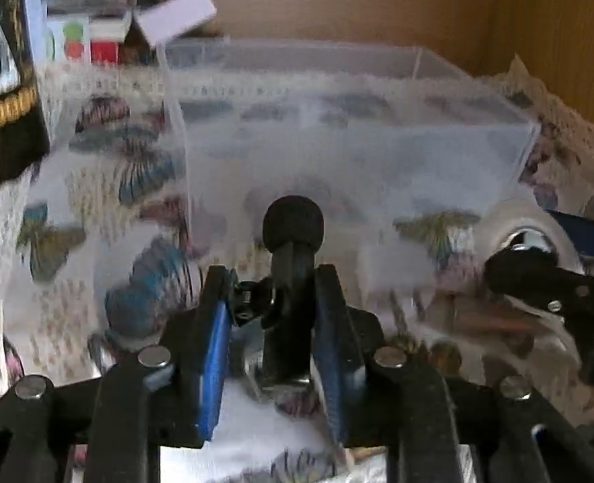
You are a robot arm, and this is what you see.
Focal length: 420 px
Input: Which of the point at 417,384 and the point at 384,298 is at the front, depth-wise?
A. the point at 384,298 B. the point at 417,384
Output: B.
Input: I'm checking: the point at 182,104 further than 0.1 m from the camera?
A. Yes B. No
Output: A.
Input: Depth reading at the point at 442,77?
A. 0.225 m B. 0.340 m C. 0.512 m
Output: B.
